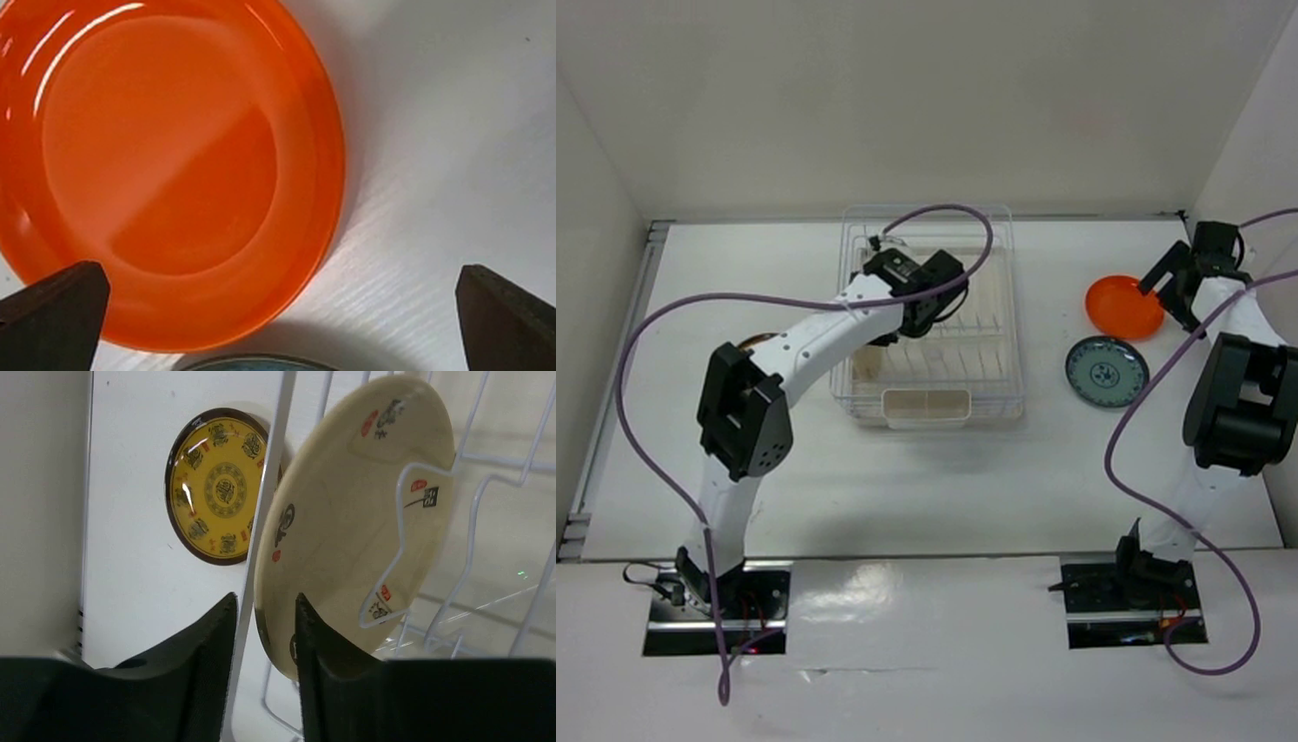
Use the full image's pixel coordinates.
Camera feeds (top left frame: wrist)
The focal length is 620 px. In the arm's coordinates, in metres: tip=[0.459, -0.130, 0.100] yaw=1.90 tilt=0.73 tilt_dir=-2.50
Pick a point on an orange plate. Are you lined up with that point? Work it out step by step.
Orange plate: pixel (155, 135)
Where the gripper would land if lowered straight down: (339, 222)
Gap right in the image ~ -0.071 m
Gap up in the image ~ 0.026 m
Image right, in the arm's axes = (cos(yaw), sin(yaw)) = (cos(1.90), sin(1.90)) = (-0.323, 0.946)
Image up, in the arm's axes = (-sin(yaw), cos(yaw)) = (-0.946, -0.323)
Move = gap right * image right + gap up * image up = -0.071 * (-0.323, 0.946) + 0.026 * (-0.946, -0.323) = (-0.002, -0.076) m
Target = tip + move = (0.459, -0.130) + (-0.002, -0.076) = (0.457, -0.206) m
Length of the move = sqrt((-0.002)**2 + (-0.076)**2) = 0.076 m
Lined up (within 0.02 m)? 0.076 >= 0.02, so no
